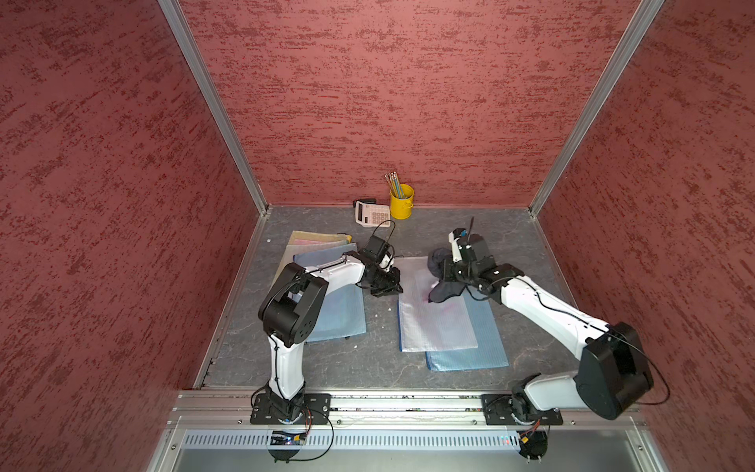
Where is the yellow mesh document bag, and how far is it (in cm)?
(304, 236), 113.3 cm
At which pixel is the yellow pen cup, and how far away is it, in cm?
(401, 208), 114.7 cm
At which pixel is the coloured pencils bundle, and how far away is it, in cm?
(398, 191), 113.3 cm
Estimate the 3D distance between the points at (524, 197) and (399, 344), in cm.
82.3
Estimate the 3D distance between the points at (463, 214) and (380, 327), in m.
0.610
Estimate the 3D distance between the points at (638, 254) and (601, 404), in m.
0.513
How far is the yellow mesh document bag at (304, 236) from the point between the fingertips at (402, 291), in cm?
45.9
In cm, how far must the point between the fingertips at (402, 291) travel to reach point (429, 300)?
9.5
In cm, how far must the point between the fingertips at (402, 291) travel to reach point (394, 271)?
10.8
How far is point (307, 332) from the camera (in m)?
0.540
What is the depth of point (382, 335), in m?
0.884
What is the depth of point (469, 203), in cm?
125.5
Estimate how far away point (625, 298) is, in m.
0.798
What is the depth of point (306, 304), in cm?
51.5
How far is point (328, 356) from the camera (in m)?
0.844
